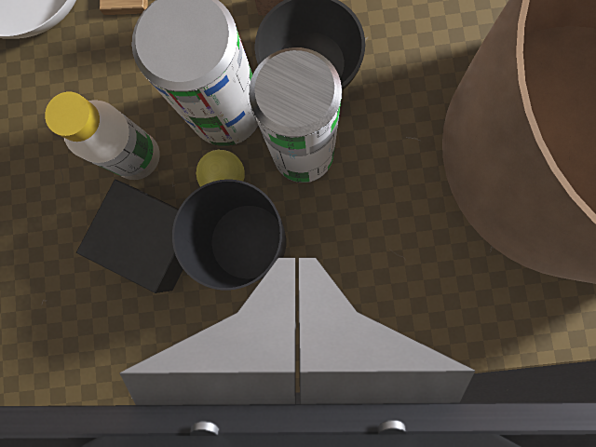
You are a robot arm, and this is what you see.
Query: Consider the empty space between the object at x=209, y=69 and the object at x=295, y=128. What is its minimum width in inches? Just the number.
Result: 0.8
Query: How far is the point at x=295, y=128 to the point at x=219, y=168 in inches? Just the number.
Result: 4.5
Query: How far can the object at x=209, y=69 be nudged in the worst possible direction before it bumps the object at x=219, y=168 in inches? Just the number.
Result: 0.3
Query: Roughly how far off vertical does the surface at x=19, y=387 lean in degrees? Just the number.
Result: 90
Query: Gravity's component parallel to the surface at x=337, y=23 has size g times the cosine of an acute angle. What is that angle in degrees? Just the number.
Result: 25
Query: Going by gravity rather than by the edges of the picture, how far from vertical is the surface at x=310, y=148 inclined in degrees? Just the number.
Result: 0
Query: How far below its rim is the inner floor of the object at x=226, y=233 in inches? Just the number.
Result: 3.2
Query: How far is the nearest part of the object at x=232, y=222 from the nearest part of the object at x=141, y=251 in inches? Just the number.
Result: 0.3
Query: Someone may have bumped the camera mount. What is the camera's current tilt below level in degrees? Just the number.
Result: 83
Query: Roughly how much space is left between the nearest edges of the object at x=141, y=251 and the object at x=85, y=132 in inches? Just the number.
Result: 0.3
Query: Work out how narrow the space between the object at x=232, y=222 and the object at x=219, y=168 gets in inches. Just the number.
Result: 0.3
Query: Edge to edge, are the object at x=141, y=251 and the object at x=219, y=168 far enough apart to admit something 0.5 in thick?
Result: yes
